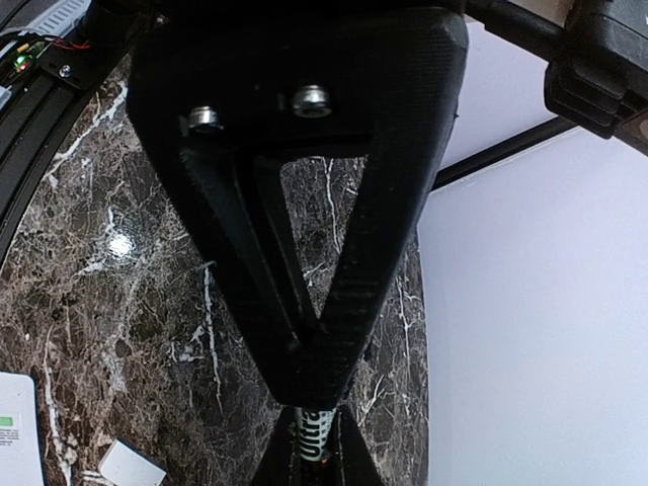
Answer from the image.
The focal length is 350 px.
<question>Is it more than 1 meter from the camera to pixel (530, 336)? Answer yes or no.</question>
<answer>No</answer>
